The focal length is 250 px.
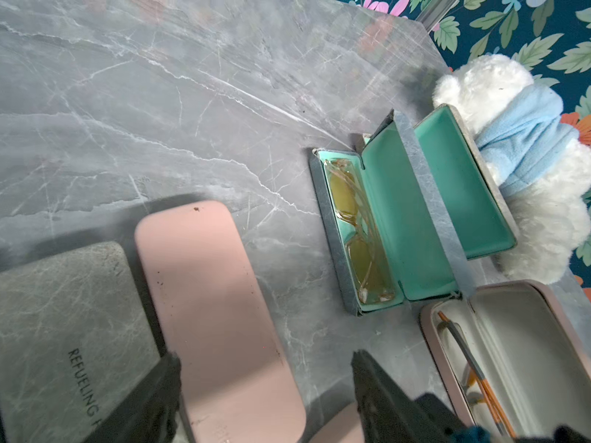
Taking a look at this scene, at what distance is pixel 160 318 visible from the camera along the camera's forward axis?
0.466ft

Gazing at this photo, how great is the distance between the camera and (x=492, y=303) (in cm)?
28.3

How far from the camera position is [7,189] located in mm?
151

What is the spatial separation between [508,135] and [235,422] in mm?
439

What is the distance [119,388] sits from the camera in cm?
12.1

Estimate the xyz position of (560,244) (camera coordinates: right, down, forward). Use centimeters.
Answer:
(33.6, 2.7, 34.6)

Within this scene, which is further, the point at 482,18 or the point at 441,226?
the point at 482,18

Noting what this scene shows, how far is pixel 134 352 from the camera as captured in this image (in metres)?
0.129

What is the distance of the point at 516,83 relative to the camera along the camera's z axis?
0.350 meters

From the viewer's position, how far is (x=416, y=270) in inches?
9.60

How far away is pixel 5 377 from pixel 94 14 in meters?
0.293

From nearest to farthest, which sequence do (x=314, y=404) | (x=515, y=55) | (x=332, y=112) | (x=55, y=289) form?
(x=55, y=289), (x=314, y=404), (x=332, y=112), (x=515, y=55)

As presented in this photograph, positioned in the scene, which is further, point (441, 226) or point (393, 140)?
point (393, 140)

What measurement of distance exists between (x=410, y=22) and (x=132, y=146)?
2.140 ft

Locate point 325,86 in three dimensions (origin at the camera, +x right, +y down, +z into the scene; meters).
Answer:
(0.039, -0.175, 0.347)

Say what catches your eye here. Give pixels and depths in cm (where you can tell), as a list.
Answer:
- closed pink glasses case (212, 299)
- grey marbled case (51, 329): 11.6 cm
- white teddy bear (543, 230): 34.9 cm
- open pink case (543, 344): 24.9 cm
- open teal-lined case (409, 230): 24.8 cm

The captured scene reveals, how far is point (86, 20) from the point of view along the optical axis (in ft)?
0.721

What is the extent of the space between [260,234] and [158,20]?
0.820 feet
